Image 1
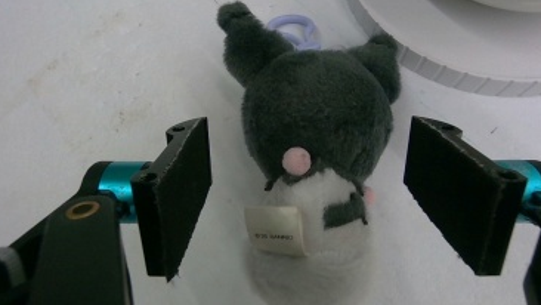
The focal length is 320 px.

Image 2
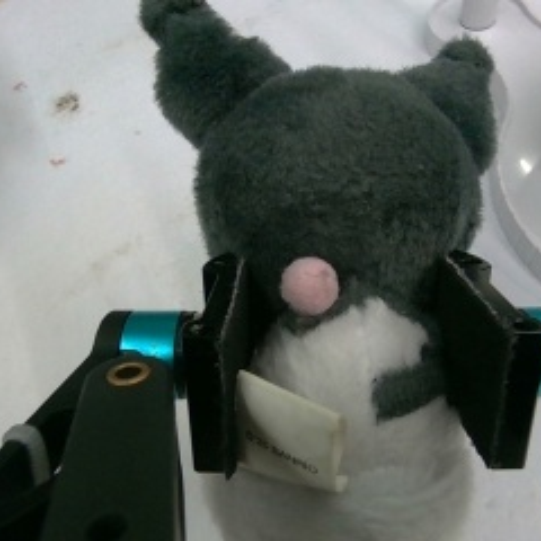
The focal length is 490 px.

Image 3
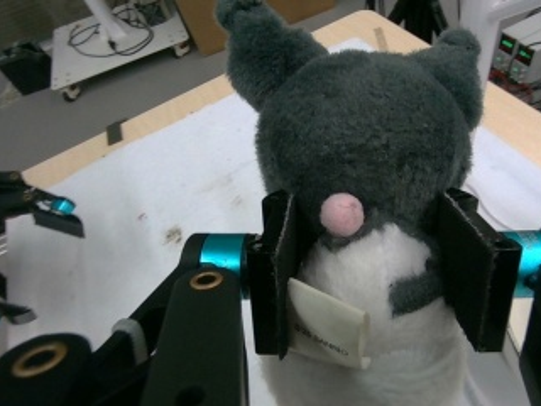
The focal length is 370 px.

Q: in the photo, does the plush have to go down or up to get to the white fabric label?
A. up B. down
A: B
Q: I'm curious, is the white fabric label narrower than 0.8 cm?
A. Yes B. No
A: B
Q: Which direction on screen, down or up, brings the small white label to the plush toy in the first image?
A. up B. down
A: A
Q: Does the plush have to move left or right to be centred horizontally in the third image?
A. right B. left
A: B
